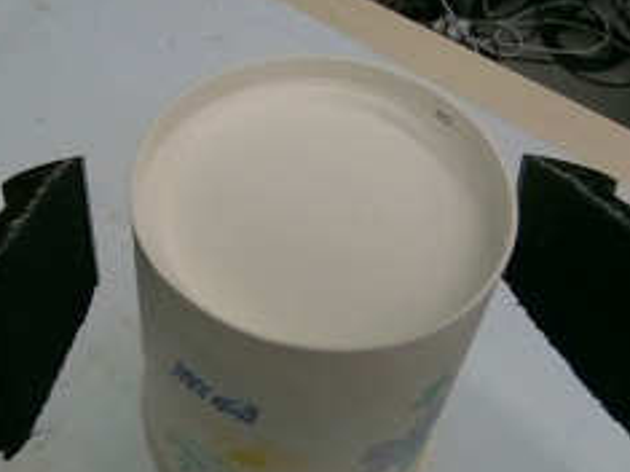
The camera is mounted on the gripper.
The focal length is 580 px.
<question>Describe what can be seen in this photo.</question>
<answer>An upside-down paper cup stands on a pale surface, with a dark gripper jaw on either side of it. The cup has faint printed lettering and a pastel design on its side. A light wood-coloured edge runs across the upper right, with a tangle of cables beyond it.</answer>
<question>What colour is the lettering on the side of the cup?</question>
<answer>The lettering is blue.</answer>
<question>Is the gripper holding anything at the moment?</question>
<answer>It doesn't appear to be holding anything yet, though its jaws are open on either side of a paper cup.</answer>
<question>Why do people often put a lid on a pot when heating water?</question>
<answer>A lid keeps heat and steam in, so the water boils sooner.</answer>
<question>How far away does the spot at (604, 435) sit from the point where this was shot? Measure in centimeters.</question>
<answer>25.8 cm.</answer>
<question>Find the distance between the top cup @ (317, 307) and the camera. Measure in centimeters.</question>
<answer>7.6 cm.</answer>
